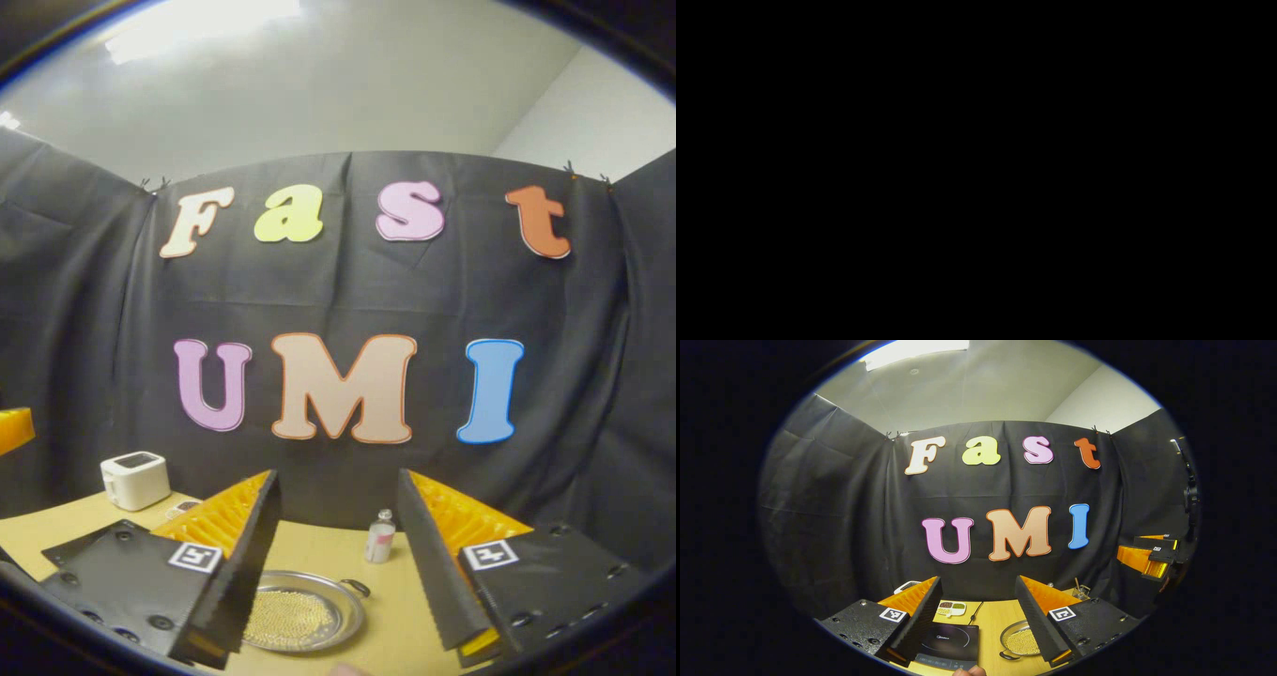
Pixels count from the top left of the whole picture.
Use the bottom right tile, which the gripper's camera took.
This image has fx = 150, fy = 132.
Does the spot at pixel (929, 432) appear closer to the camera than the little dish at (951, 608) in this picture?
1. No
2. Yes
1
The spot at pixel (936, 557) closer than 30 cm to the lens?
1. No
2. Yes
1
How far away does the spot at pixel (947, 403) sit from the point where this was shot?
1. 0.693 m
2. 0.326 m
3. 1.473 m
3
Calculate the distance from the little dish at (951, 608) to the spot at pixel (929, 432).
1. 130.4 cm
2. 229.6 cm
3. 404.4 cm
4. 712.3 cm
1
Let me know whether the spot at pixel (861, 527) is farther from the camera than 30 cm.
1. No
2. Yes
2
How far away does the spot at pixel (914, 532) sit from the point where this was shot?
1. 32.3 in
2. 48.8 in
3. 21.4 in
1
